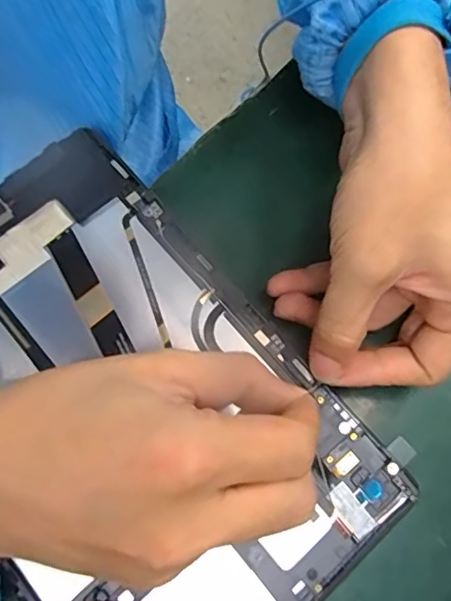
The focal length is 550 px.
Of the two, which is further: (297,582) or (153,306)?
(153,306)

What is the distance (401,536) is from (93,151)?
0.796 feet

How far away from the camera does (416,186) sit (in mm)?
202

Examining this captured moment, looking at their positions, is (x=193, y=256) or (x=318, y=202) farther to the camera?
(x=318, y=202)

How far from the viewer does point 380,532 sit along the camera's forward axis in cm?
23.1

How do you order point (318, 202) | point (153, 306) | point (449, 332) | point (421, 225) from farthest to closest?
point (318, 202) > point (153, 306) > point (449, 332) > point (421, 225)

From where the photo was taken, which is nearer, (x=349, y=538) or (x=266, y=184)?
(x=349, y=538)

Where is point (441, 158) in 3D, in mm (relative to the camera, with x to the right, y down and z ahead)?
(85, -56, 208)

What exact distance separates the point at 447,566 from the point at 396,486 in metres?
0.052

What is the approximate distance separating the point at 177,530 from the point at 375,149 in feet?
0.500

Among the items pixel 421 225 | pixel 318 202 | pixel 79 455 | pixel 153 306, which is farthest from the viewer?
pixel 318 202

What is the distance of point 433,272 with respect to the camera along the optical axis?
0.216m

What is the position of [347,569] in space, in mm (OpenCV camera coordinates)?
(52, 113, 229)

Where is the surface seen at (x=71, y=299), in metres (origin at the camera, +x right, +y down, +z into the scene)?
(-0.072, -0.001, 0.267)

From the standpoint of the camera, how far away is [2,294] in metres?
0.268

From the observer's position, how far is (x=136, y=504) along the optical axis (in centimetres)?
17.2

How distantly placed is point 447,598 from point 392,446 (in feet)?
0.239

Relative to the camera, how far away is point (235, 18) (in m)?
1.141

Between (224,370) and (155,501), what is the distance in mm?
65

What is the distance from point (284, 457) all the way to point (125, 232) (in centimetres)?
14.5

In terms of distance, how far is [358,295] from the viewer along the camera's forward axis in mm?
212

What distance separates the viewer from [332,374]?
24.4cm

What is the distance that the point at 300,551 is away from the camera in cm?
23.2
